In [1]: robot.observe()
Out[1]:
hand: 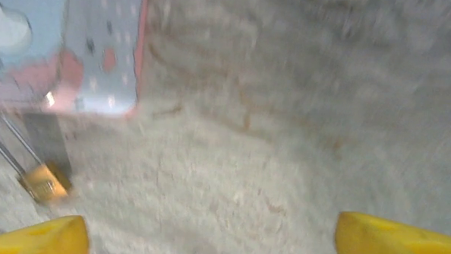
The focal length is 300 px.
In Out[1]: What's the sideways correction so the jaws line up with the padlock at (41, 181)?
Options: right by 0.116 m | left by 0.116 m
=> left by 0.116 m
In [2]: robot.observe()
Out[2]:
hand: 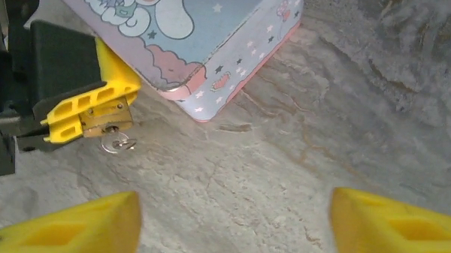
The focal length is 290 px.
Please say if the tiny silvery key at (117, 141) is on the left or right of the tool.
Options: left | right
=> left
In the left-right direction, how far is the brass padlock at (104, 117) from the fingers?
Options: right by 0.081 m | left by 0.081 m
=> left by 0.081 m
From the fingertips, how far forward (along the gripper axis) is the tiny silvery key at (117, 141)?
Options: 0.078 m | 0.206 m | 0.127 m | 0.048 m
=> 0.127 m
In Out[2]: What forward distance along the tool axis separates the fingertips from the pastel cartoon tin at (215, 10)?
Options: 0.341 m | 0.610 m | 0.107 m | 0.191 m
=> 0.107 m
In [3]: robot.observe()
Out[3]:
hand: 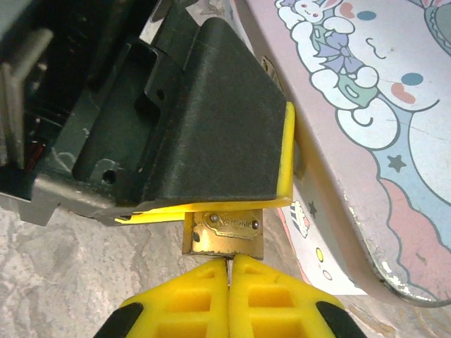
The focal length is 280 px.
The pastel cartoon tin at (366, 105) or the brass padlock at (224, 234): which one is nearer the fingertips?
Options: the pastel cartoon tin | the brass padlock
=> the brass padlock
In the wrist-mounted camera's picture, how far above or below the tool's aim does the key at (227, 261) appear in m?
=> up by 0.007 m
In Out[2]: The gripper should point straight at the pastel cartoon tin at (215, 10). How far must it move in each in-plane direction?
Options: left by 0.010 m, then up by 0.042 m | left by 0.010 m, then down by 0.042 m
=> left by 0.010 m, then up by 0.042 m
